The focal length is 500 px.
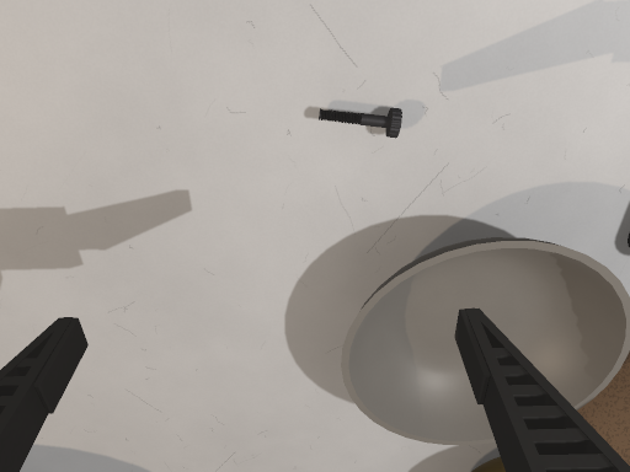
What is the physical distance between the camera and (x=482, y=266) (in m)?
0.200

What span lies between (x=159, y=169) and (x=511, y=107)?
0.407 feet

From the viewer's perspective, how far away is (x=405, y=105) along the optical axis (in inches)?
6.61

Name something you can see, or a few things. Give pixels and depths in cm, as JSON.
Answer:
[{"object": "bowl", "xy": [522, 300], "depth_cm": 21.1}, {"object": "bolt", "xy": [367, 119], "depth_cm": 16.4}]

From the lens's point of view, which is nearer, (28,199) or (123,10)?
(123,10)

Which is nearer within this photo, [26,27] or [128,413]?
[26,27]

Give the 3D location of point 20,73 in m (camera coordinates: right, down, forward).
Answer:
(-0.095, -0.052, 0.161)

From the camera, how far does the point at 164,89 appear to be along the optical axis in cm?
16.4

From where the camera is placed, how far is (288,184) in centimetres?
18.4

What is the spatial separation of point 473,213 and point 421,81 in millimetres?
56

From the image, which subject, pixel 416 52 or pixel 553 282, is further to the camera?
pixel 553 282

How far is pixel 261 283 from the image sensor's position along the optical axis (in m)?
0.209

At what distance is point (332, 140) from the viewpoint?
6.87 inches

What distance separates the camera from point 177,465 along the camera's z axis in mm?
280

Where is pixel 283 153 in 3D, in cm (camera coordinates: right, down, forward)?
(-1.1, -2.9, 17.7)

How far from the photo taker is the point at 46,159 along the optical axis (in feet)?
0.582

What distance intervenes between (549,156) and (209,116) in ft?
0.394

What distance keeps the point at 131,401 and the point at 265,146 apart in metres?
0.155
